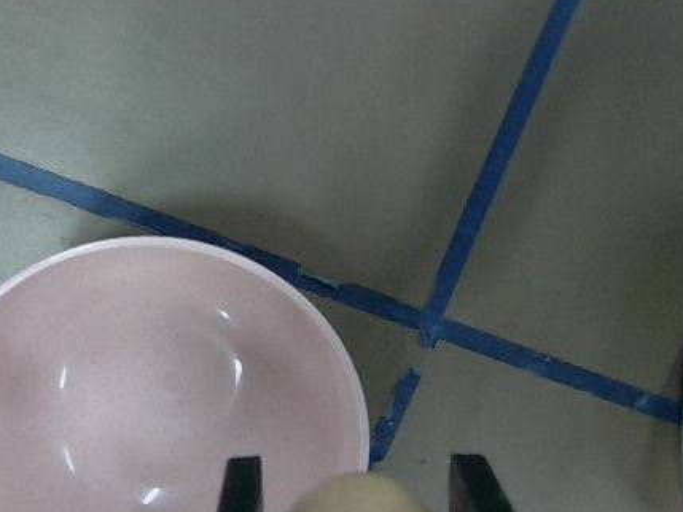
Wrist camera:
What is the depth value of the spot at pixel column 198, row 296? Answer in meters.
0.288 m from the camera.
Estimate, in the real 3D scene, the distance from the spot at pixel column 620, row 174 to the spot at pixel column 198, row 296. Answer in meters.
Estimated: 0.185 m.
Of the spot at pixel column 558, row 161 and the spot at pixel column 118, row 247, which has the smaller depth?
The spot at pixel column 118, row 247 is closer to the camera.
Give the depth of the spot at pixel column 53, row 361 relative to the camera. Answer in meters.
It's 0.289 m away.
Can you tell how far the spot at pixel column 677, row 221 is from the camera? Answer in meters.
Its depth is about 0.328 m.
Is the separation between the spot at pixel column 620, row 174 and the camera under 0.1 m?
no
